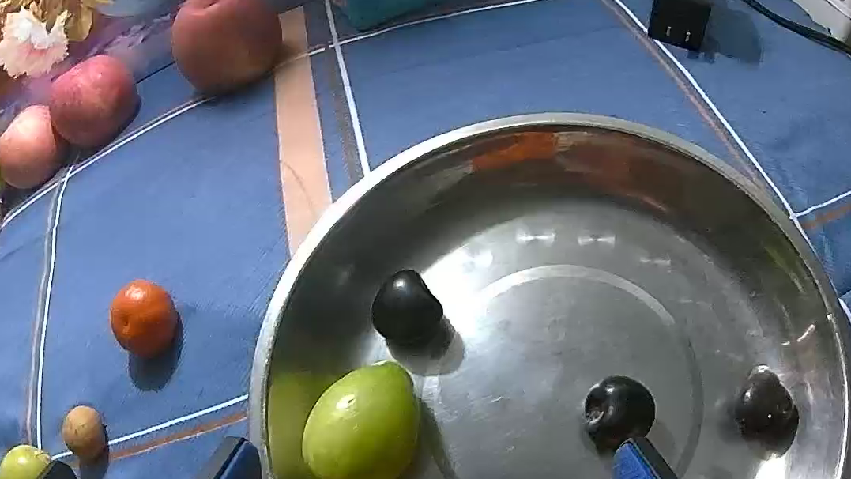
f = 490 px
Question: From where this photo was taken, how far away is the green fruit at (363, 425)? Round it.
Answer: 16 cm.

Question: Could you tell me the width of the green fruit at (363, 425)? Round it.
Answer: 5 cm.

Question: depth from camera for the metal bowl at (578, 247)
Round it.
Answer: 21 cm.

